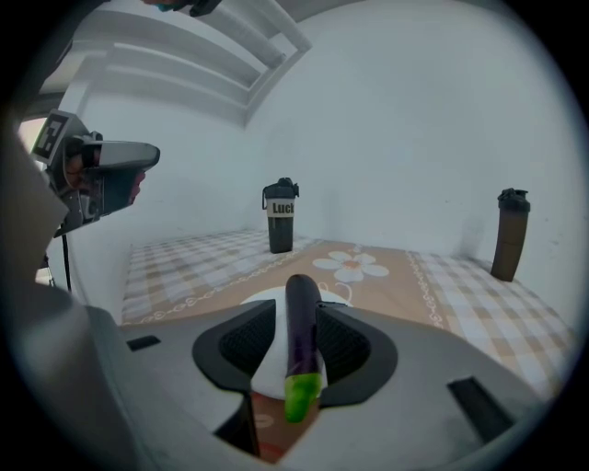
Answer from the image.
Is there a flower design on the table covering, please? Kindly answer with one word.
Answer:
Yes
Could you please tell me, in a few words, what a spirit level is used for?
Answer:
Checking whether surfaces are level
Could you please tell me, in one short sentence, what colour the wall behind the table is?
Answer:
The wall is white.
Tell me whether the black flask near (282, 216) is closer to the camera than the spot at pixel (287, 145). True or false?
Answer:
True
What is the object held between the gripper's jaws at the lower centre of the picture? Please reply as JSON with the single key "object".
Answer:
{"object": "eggplant"}
